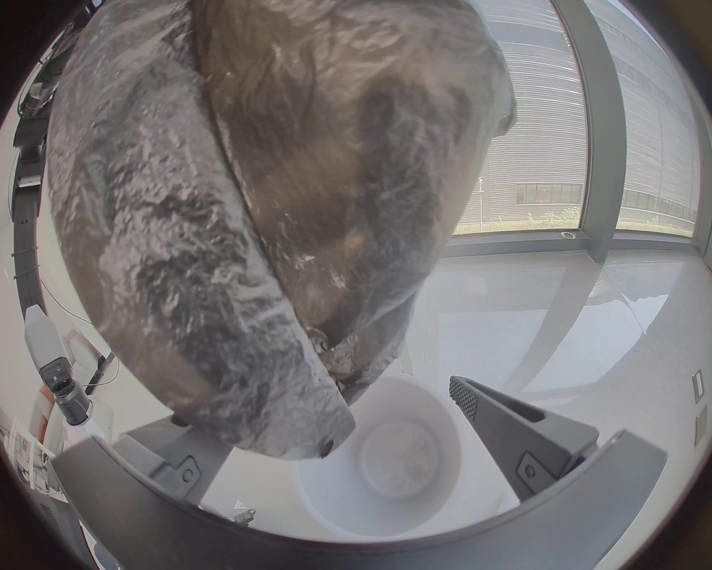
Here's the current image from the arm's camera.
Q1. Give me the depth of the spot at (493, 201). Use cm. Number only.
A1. 65.1

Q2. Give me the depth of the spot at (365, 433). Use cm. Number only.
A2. 38.3

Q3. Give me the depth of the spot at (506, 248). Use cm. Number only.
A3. 66.9

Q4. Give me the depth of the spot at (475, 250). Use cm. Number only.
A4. 72.8

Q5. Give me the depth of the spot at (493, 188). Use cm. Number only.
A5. 61.8

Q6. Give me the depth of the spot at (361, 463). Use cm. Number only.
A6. 34.0

